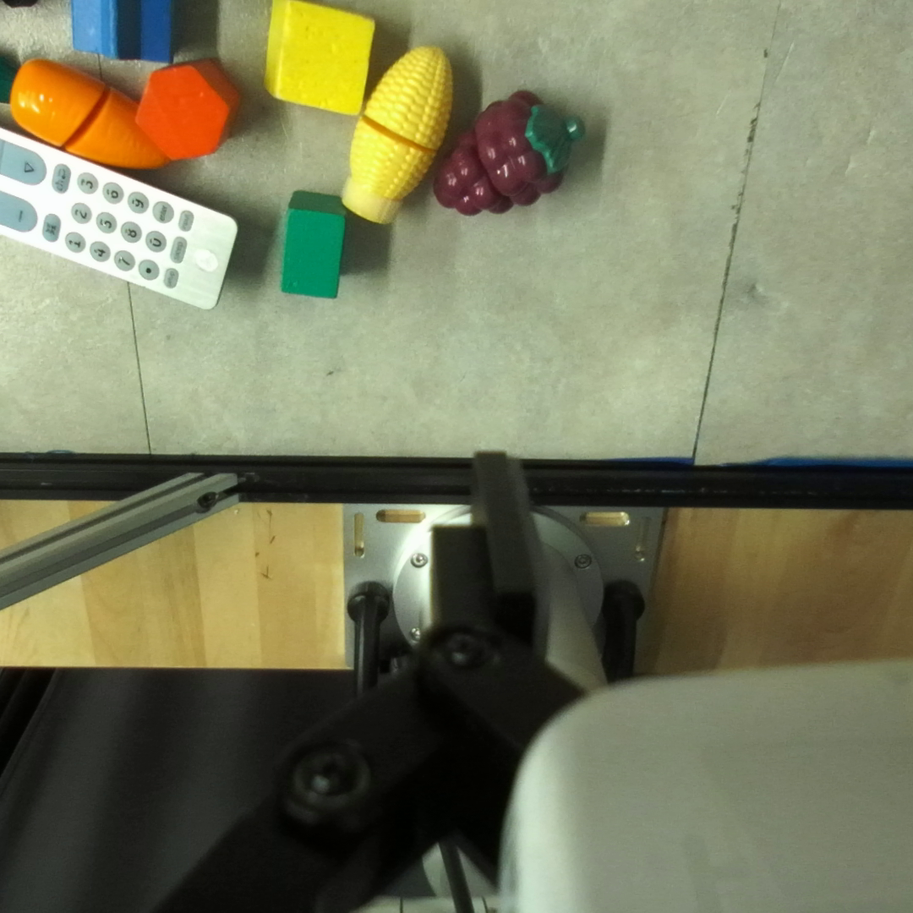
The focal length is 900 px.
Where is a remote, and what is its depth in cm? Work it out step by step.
Location: (20, 188)
Opposite edges: (50, 251), (84, 159)
Size in pixels = sqrt((84 - 50)^2 + (251 - 159)^2) = 98 px
True size ≈ 4.7 cm
Distance from the camera = focal length * true size / size in pixels = 900 * 4.7 / 98 = 43.2 cm
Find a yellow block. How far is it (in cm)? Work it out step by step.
Location: (319, 39)
Opposite edges: (268, 49), (368, 63)
Size in pixels = sqrt((368 - 268)^2 + (63 - 49)^2) = 101 px
True size ≈ 4.3 cm
Distance from the camera = focal length * true size / size in pixels = 900 * 4.3 / 101 = 38.3 cm
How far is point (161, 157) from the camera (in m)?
0.411
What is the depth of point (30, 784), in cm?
103.0
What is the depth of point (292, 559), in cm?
54.7
